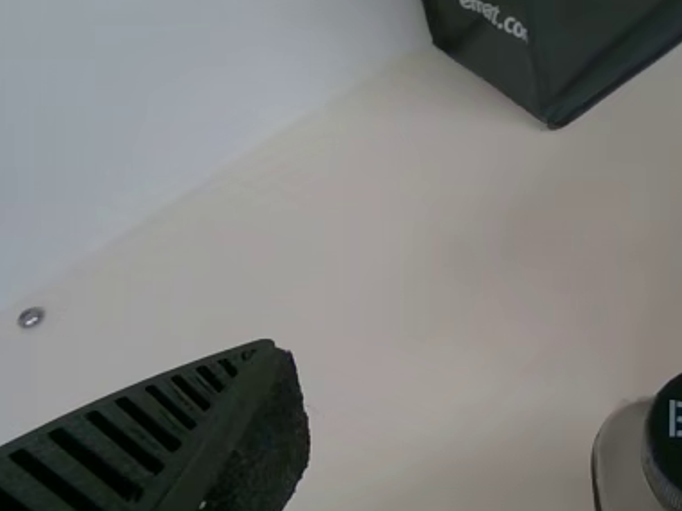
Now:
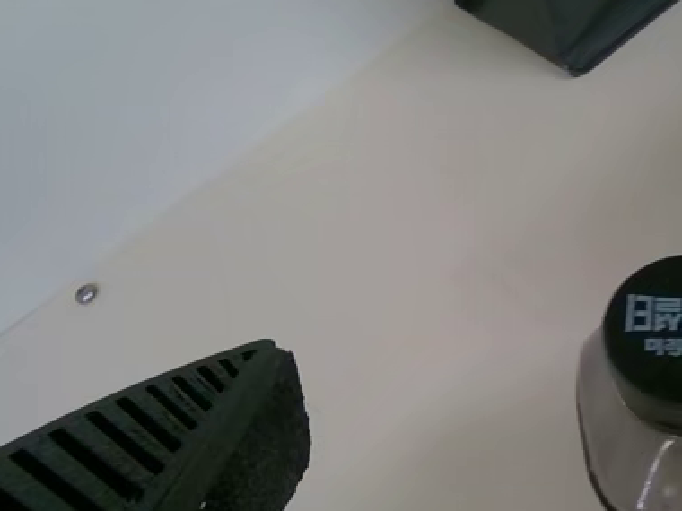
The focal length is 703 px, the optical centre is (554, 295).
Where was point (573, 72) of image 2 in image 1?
[551, 125]
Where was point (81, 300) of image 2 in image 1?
[24, 324]
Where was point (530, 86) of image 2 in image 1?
[507, 135]
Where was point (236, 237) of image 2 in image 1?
[199, 266]
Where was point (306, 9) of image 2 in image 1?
[285, 40]
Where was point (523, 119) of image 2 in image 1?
[500, 167]
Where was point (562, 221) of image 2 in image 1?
[539, 273]
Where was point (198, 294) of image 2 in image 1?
[158, 325]
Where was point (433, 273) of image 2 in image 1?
[409, 317]
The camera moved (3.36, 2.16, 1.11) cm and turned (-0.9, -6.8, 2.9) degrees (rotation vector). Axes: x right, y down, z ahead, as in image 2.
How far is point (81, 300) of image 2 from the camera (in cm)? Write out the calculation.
In image 1: (24, 324)
Lens distortion: too large to triangulate
Estimated depth ≈ 43.4 cm
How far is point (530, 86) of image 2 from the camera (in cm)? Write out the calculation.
In image 1: (507, 135)
Lens distortion: small
Without the rotation = (507, 135) rotated by (0.9, 6.8, -2.9) degrees = (582, 124)
Shift in x = 582 - 530 = 52 px
Pixels from centre = 582 - 554 = 28 px
Depth = (focal length × move right - pixels from centre × move ahead) / shift = (703 × 3.36 - 28 × 1.11) / 52 = (2362.08 - 31.08) / 52 = 2331 / 52 = 44.8 cm
